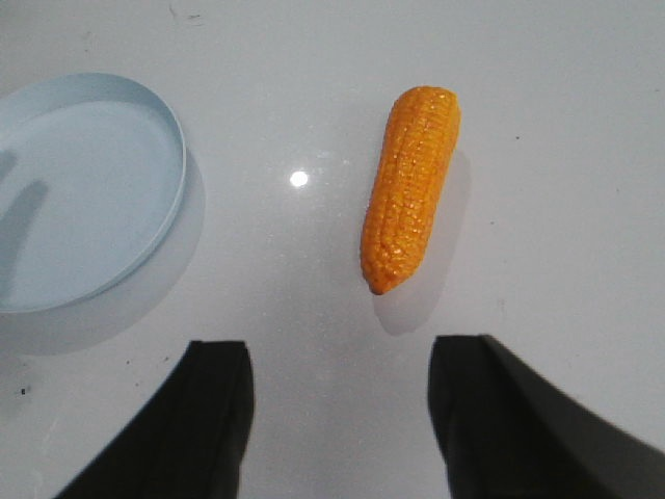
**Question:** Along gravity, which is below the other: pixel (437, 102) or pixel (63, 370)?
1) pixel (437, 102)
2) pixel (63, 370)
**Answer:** 2) pixel (63, 370)

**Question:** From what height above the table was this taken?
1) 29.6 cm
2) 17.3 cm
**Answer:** 1) 29.6 cm

